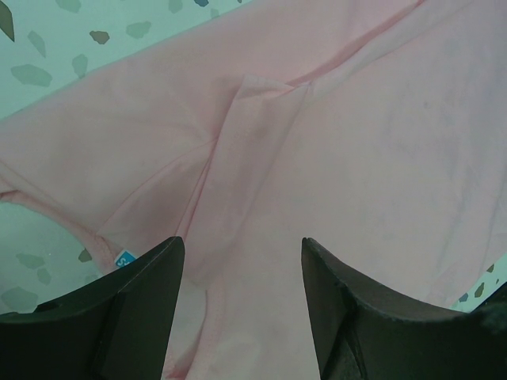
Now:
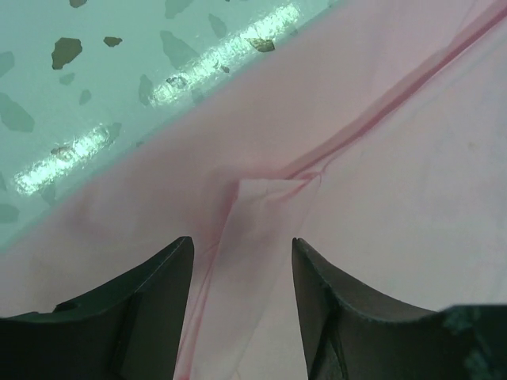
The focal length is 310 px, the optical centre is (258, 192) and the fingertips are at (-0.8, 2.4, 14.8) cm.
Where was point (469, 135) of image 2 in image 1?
[424, 95]
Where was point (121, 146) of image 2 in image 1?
[149, 41]
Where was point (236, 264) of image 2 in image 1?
[232, 160]
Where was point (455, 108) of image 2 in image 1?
[412, 69]
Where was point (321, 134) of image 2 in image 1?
[307, 61]
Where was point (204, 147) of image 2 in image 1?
[216, 55]
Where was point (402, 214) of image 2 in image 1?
[372, 149]
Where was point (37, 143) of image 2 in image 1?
[79, 22]
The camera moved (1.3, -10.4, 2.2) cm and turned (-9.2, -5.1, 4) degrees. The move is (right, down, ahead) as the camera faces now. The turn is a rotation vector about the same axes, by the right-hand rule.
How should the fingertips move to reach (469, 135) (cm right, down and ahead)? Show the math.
In image 1: (424, 95)
Lens distortion: small
Corrected for the turn = (424, 95) rotated by (9.2, 5.1, -4) degrees = (465, 15)
Shift in y = 15 − 135 = -120 px
Pixels from centre = 15 − 192 = -177 px
Depth = (focal length × move down − pixels from centre × move ahead) / shift = (310 × (-10.4) − (-177) × 2.2) / (-120) = (-3224 − (-389.4)) / (-120) = -2834.6 / (-120) = 23.6 cm
Right of the camera ≈ 16.3 cm
Down from the camera ≈ -4.4 cm
Offset = (right, down, depth) − fingertips = (16.3, -4.4, 23.6) − (-0.8, 2.4, 14.8) = (17.1, -6.8, 8.8) cm
Between the fingers? no
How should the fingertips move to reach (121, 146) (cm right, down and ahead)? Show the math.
In image 1: (149, 41)
Lens distortion: small
Corrected for the turn = (149, 41) rotated by (9.2, 5.1, -4) degrees = (158, -13)
Shift in y = -13 − 146 = -159 px
Pixels from centre = -13 − 192 = -205 px
Depth = (focal length × move down − pixels from centre × move ahead) / shift = (310 × (-10.4) − (-205) × 2.2) / (-159) = (-3224 − (-451)) / (-159) = -2773 / (-159) = 17.4 cm
Right of the camera = (x − centre x) × depth / focal length = (121 − 258) × 17.4 / 310 = -7.7 cm
Down from the camera = (y − centre y) × depth / focal length = (146 − 192) × 17.4 / 310 = -2.6 cm
Offset = (right, down, depth) − fingertips = (-7.7, -2.6, 17.4) − (-0.8, 2.4, 14.8) = (-6.9, -5.0, 2.6) cm
Between the fingers? no
